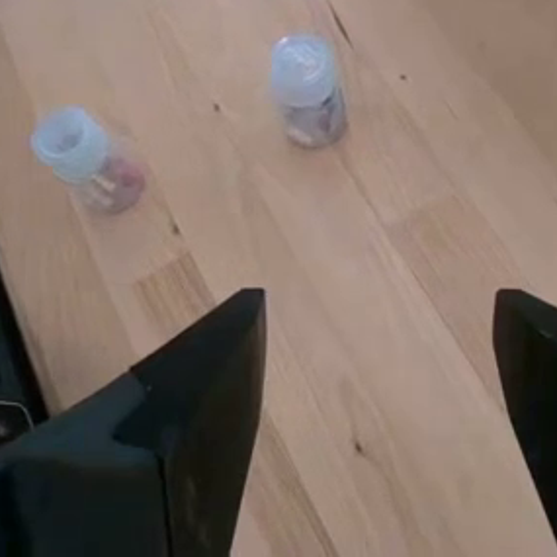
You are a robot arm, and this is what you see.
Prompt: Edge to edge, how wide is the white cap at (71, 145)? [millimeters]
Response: 35

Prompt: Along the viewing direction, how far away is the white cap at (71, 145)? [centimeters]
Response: 30.0

